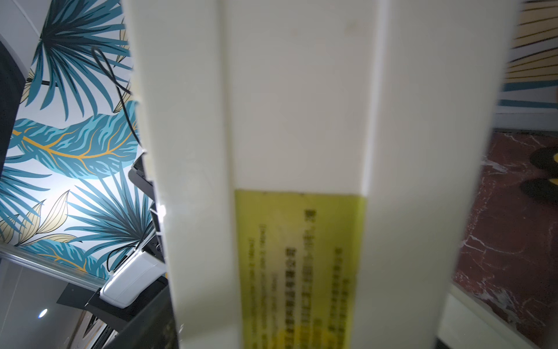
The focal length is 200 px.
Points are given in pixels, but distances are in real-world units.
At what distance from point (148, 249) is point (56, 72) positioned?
64.1cm

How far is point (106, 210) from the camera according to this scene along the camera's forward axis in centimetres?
68.3

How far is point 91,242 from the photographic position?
0.706 meters

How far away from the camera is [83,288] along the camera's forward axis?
783 millimetres

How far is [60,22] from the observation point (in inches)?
20.72

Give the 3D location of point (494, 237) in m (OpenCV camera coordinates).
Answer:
(0.251, 0.070, 0.223)

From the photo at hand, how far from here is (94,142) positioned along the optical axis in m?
0.619

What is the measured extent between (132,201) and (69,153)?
0.223 metres

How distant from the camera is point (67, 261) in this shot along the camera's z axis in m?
0.714

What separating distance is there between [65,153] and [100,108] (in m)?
0.179

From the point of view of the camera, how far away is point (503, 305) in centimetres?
19.5

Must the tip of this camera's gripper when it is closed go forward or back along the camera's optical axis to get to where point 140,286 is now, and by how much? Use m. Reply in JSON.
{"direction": "forward", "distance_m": 0.219}

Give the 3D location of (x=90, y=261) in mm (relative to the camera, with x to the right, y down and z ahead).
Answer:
(-683, 312, 727)

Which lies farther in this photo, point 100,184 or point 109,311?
point 100,184

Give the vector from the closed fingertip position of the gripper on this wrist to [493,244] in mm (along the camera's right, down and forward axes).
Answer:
(248, 26, 126)

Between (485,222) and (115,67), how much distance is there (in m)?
0.865

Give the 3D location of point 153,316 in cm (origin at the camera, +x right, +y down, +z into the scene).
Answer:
(-3.9, 4.4, 6.4)

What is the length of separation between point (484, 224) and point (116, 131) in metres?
0.866

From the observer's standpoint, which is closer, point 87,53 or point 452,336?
point 452,336

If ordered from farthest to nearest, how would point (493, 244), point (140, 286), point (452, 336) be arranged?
point (140, 286)
point (493, 244)
point (452, 336)

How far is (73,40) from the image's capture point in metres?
0.542

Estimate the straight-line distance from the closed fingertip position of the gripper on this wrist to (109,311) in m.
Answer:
0.406

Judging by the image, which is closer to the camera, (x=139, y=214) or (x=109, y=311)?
(x=109, y=311)

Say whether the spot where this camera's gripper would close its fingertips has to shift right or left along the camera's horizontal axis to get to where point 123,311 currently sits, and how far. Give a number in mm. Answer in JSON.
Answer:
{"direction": "left", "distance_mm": 266}

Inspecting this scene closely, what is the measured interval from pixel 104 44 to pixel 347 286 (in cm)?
79.7

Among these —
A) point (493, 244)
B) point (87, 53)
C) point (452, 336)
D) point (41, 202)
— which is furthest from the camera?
point (41, 202)

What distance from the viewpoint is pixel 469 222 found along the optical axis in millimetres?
250
